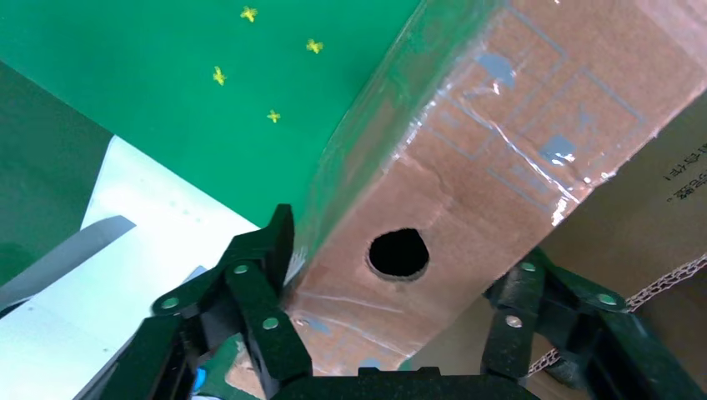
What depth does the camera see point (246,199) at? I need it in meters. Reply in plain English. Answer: Point (246,199) appears at a camera distance of 0.429 meters.
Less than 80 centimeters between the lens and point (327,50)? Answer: yes
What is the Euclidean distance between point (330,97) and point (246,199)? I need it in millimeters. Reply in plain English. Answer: The segment joining point (330,97) and point (246,199) has a length of 162 millimeters.
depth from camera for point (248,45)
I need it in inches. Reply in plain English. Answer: From the viewpoint of this photo, point (248,45) is 13.6 inches away.
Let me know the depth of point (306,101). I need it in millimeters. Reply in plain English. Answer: The depth of point (306,101) is 360 millimeters.
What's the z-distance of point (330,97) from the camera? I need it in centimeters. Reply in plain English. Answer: The depth of point (330,97) is 35.4 centimeters.
